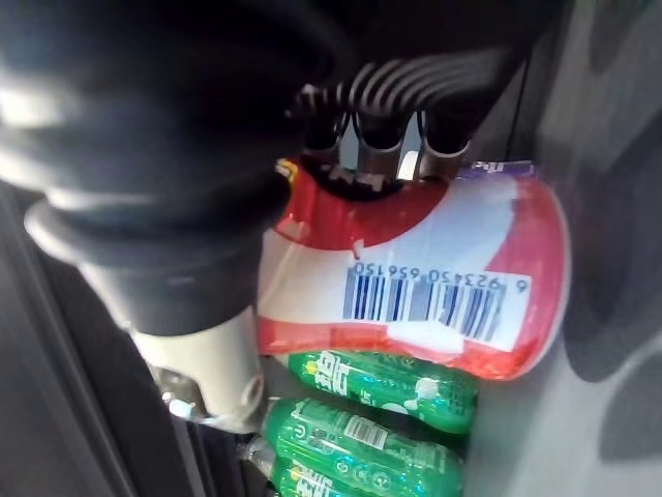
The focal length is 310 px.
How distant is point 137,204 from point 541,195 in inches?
3.77

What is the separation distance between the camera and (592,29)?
110mm

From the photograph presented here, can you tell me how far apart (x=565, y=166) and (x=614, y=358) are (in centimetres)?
8.6

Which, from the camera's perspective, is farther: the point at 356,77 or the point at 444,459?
the point at 444,459

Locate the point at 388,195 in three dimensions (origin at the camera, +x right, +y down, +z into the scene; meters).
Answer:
(0.019, -0.019, 0.092)

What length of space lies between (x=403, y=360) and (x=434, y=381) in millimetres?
28

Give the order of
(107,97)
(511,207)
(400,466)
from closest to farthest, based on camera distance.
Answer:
(107,97) < (511,207) < (400,466)

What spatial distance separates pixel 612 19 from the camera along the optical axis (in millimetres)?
90

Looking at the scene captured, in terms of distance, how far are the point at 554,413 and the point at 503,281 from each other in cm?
4.4

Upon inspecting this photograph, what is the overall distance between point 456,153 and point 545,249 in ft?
0.147

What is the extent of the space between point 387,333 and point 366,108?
0.062 meters

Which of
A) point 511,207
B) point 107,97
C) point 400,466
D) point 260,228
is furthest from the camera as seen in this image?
point 400,466

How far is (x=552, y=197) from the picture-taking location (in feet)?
0.282

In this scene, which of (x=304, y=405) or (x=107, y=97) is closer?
(x=107, y=97)

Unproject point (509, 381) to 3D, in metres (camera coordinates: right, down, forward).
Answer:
(0.090, 0.058, 0.151)

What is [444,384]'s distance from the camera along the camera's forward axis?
0.826ft

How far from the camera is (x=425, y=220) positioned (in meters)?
0.089

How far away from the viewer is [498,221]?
83 mm

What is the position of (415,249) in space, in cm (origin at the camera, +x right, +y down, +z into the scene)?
(2.6, -0.3, 8.8)

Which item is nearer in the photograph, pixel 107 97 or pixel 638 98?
pixel 107 97

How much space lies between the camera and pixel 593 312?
0.075 m

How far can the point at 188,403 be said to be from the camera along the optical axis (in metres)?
0.079

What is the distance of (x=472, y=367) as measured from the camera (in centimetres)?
8.9
